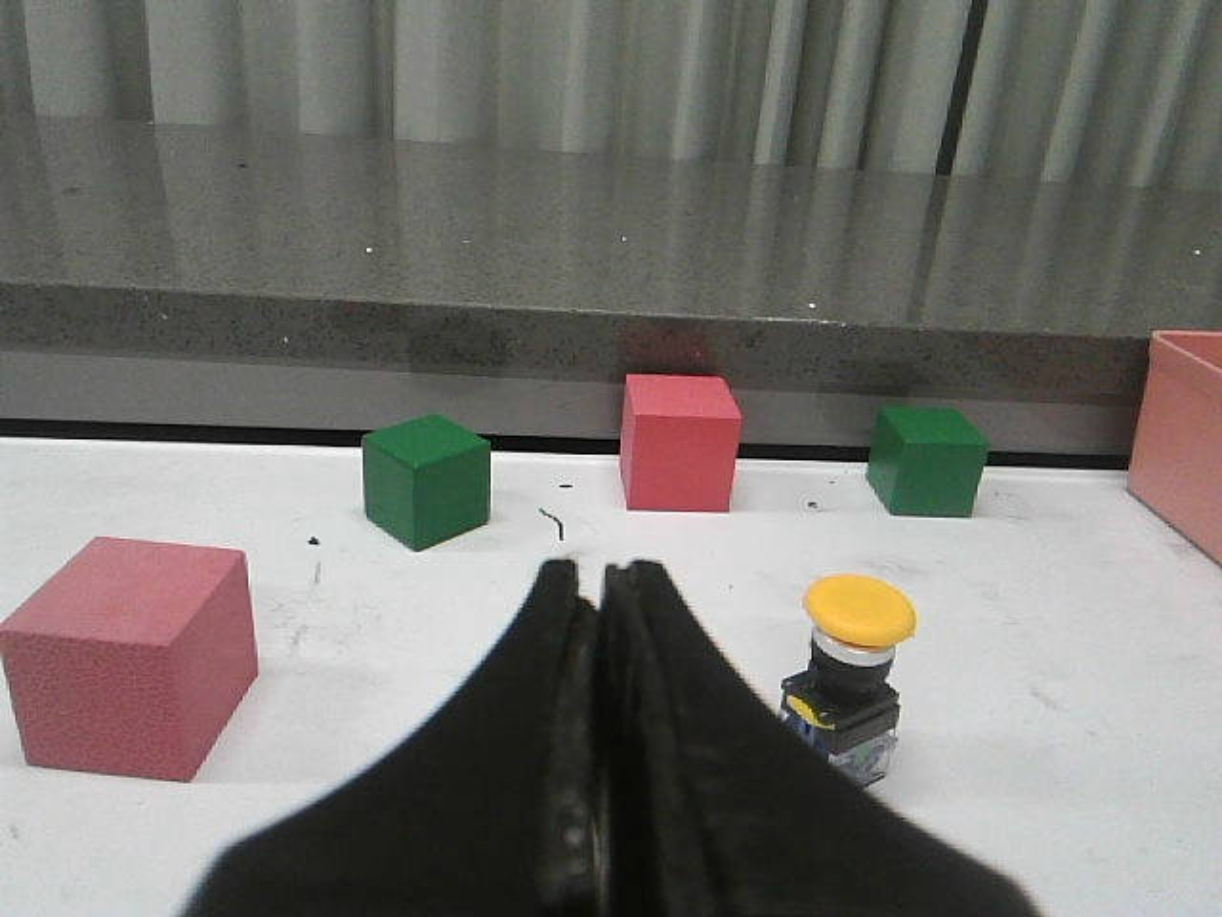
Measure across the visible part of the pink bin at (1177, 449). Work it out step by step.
True size: about 11.6 cm
Edges: (1175, 331), (1175, 526)
Size in the image = 526 - 331 = 195 px
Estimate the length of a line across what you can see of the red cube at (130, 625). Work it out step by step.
True size: about 8.1 cm
Edges: (116, 772), (139, 542)
Size in the image = sqrt((139 - 116)^2 + (772 - 542)^2) = 231 px
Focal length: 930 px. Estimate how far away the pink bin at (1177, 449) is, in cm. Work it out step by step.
Distance from the camera = focal length * true size / size in the image = 930 * 11.6 / 195 = 55.3 cm
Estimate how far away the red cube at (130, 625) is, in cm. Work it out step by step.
Distance from the camera = focal length * true size / size in the image = 930 * 8.1 / 231 = 32.6 cm
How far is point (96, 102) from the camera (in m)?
1.07
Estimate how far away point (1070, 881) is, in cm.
31.8
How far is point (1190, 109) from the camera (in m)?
1.20
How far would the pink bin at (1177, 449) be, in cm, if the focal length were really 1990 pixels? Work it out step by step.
Distance from the camera = focal length * true size / size in the image = 1990 * 11.6 / 195 = 118.4 cm
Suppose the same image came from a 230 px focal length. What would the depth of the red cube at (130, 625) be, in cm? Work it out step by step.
Distance from the camera = focal length * true size / size in the image = 230 * 8.1 / 231 = 8.1 cm
